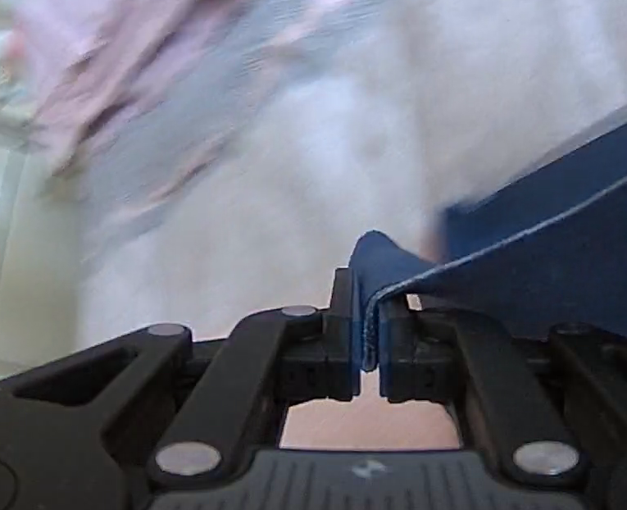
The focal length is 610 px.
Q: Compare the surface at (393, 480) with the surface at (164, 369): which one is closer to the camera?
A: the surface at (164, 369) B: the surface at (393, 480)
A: B
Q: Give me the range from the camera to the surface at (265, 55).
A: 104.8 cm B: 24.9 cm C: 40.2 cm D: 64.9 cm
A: D
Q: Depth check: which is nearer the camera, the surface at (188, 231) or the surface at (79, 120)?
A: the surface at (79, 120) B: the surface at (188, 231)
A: B
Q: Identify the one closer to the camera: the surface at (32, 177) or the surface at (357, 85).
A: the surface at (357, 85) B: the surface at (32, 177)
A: A
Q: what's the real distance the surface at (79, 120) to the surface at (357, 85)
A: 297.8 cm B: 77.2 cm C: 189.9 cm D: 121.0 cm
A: B
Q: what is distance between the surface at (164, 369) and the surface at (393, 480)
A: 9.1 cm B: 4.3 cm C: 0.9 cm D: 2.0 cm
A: B
